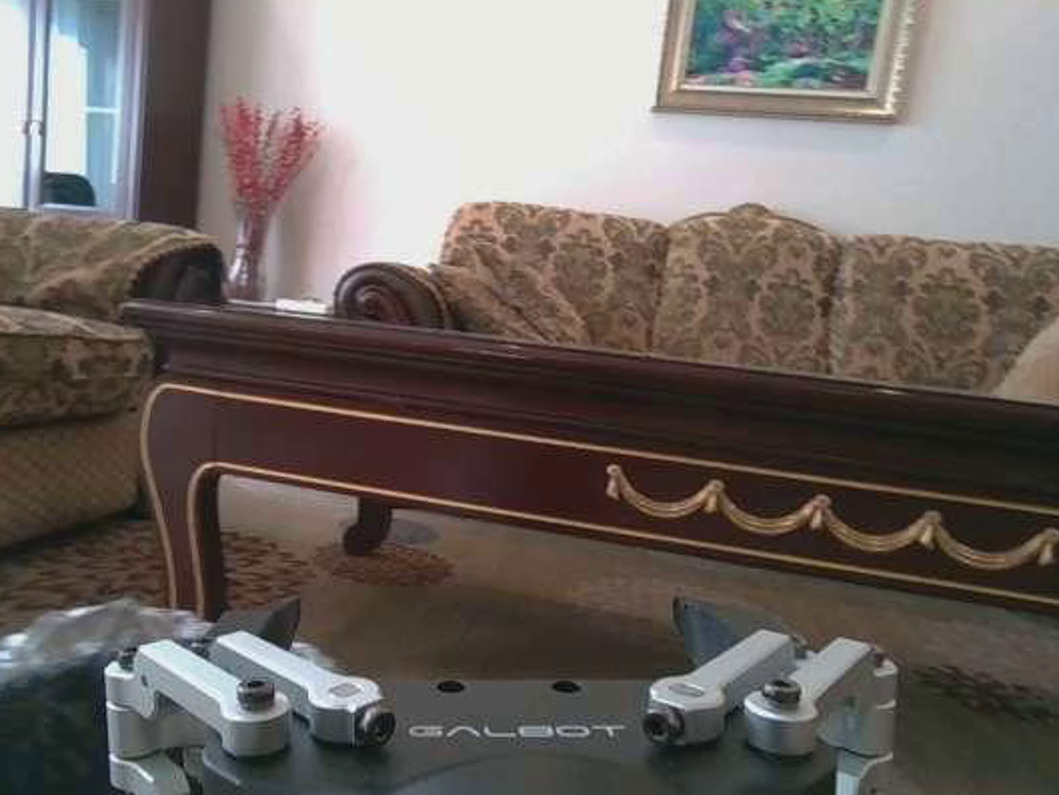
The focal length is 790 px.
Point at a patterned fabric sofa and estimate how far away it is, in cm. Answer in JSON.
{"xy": [761, 297], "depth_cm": 245.8}
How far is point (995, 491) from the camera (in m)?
0.79
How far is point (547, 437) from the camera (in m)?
0.90
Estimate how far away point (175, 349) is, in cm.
98.9
